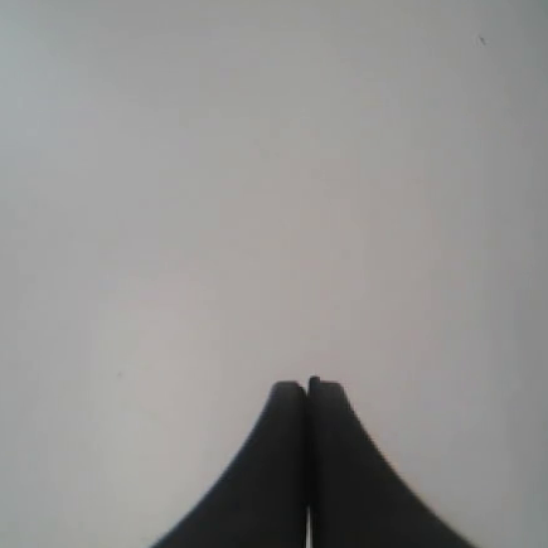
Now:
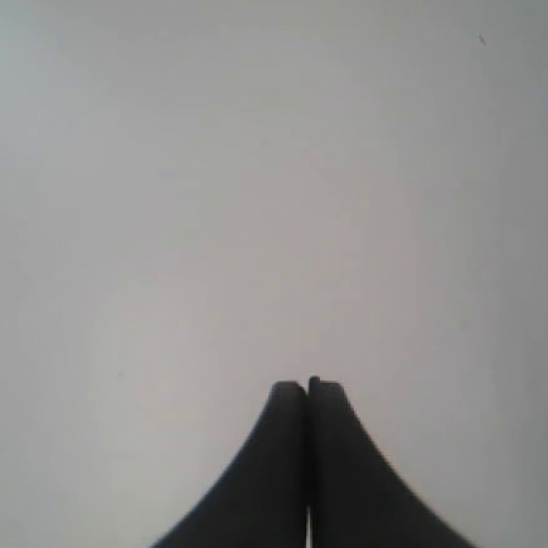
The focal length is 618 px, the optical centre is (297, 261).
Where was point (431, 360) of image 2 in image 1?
[430, 361]
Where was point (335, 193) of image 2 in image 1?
[334, 193]
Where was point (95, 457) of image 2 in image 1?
[93, 458]
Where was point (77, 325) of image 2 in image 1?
[75, 325]
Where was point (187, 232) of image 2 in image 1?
[185, 232]
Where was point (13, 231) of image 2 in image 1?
[11, 230]
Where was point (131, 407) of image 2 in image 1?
[130, 407]
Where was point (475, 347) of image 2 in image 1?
[474, 347]
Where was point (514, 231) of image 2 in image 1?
[513, 231]
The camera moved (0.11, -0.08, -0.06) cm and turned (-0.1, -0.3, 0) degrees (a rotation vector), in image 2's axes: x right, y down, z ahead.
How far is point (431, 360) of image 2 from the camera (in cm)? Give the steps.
Match in image 1: (430, 361)
Lens distortion: small
Corrected for the turn = (430, 361) rotated by (0.1, 0.3, 0) degrees = (433, 360)
Parallax in x = 433 - 431 = 2 px, too small to triangulate
Depth by eye ≈ 32.5 cm
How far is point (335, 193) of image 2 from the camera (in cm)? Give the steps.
Match in image 1: (334, 193)
Lens distortion: small
Corrected for the turn = (334, 193) rotated by (0.1, 0.3, 0) degrees = (337, 192)
Parallax in x = 337 - 335 = 2 px, too small to triangulate
Depth by eye ≈ 35.5 cm
